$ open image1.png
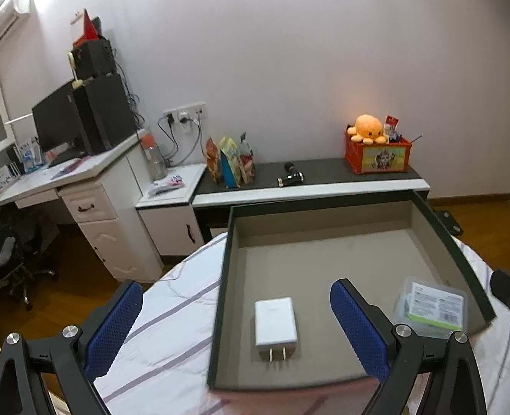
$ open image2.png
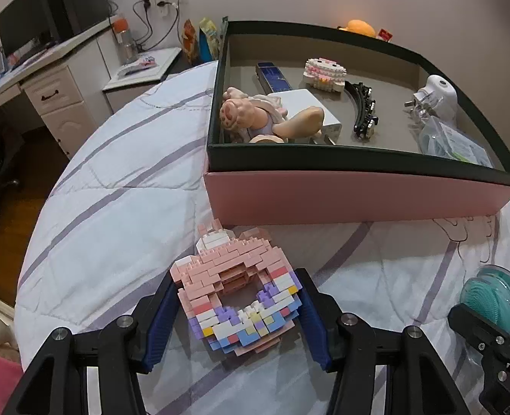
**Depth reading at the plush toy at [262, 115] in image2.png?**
0.104 m.

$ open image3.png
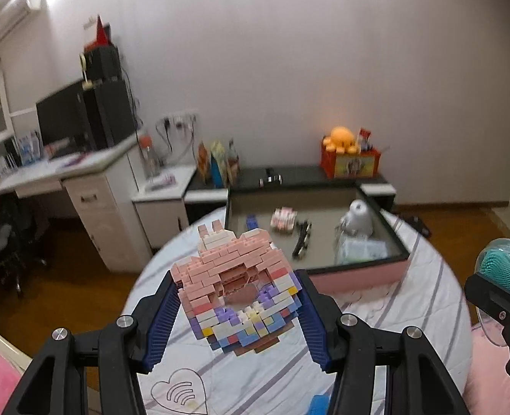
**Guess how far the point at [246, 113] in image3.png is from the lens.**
1.314 m.

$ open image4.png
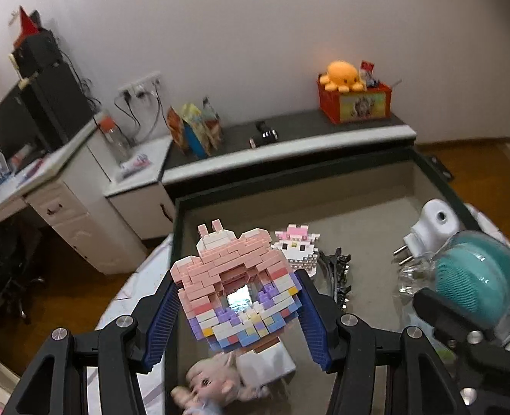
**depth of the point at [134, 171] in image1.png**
1.076 m.

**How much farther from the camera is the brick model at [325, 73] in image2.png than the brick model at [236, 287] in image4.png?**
0.096 m.

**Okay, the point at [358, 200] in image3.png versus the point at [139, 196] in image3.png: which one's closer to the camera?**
The point at [358, 200] in image3.png.

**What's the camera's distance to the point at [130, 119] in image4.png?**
1.058 m.

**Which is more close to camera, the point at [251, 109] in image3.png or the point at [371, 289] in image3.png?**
The point at [371, 289] in image3.png.

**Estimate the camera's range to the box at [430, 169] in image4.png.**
0.202 m.

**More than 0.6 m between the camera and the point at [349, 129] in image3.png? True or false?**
True.

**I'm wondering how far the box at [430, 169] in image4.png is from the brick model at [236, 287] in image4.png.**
0.239 m.

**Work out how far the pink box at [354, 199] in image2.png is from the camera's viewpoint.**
0.118 m.

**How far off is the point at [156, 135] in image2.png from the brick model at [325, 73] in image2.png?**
0.170 m.

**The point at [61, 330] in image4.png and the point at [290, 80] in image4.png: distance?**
1.218 m.

